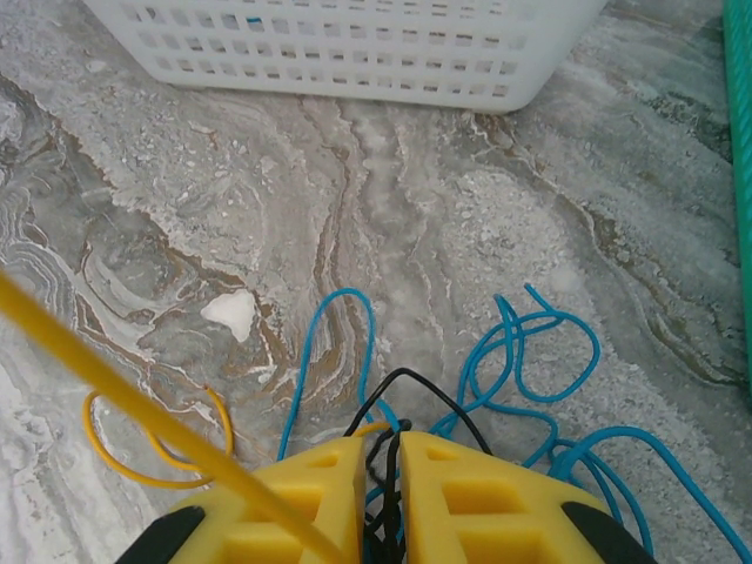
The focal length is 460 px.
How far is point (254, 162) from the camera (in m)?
0.209
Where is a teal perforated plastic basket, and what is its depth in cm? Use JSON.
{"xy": [734, 34], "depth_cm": 23.6}
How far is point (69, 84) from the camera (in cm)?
23.8
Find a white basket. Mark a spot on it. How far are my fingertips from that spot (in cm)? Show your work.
Where the fingertips would meet: pixel (382, 456), depth ≈ 9.3 cm
White basket: pixel (484, 55), depth ≈ 18.4 cm
Forward = object depth - fingertip depth = 18.4 - 9.3 = 9.1 cm
Right of the fingertips ≈ 4.2 cm
Down from the fingertips ≈ -12.7 cm
Straight-line distance = √(forward² + right² + down²) = √(9.1² + 4.2² + (-12.7)²) = 16.2 cm
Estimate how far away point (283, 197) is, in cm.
19.8
